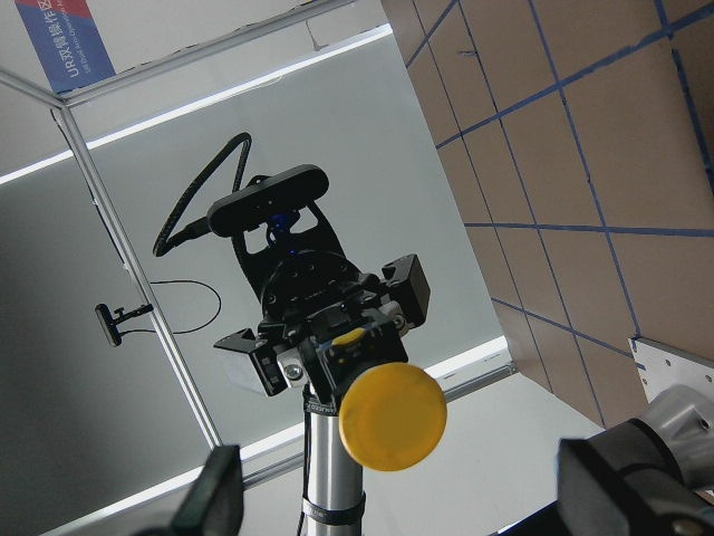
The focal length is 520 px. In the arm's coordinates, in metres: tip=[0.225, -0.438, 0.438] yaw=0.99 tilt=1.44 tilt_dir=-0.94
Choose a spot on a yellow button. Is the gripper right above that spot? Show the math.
Yellow button: at (393, 412)
Where the gripper would land: right of the picture
Error right in the picture ≈ -0.012 m
Error up in the picture ≈ -0.018 m
Picture right, in the arm's axes = (cos(yaw), sin(yaw)) = (cos(0.99), sin(0.99)) = (0.549, 0.836)
Picture up, in the arm's axes = (-sin(yaw), cos(yaw)) = (-0.836, 0.549)
Move = error right * picture right + error up * picture up = -0.012 * (0.549, 0.836) + (-0.018) * (-0.836, 0.549) = (0.008, -0.020) m
Target = tip + move = (0.225, -0.438) + (0.008, -0.020) = (0.233, -0.458) m
Length of the move = sqrt(0.008^2 + (-0.020)^2) = 0.022 m
Lined up (within 0.02 m)? 0.022 >= 0.02, so no
